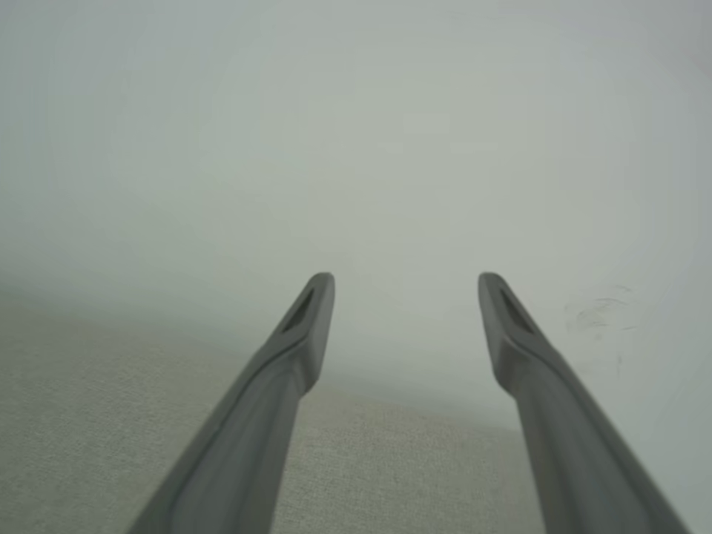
point (323, 111) depth estimate (centimetres) = 48.2
viewer distance to point (396, 183) (centimetres) = 49.0
point (456, 349) z-depth (centimetres) = 55.0
camera range to point (527, 343) (centimetres) = 7.7
lens-to-point (538, 423) distance (centimetres) = 6.6
point (366, 107) distance from viewpoint (centimetres) = 46.8
distance camera to point (209, 469) (centimetres) = 5.9
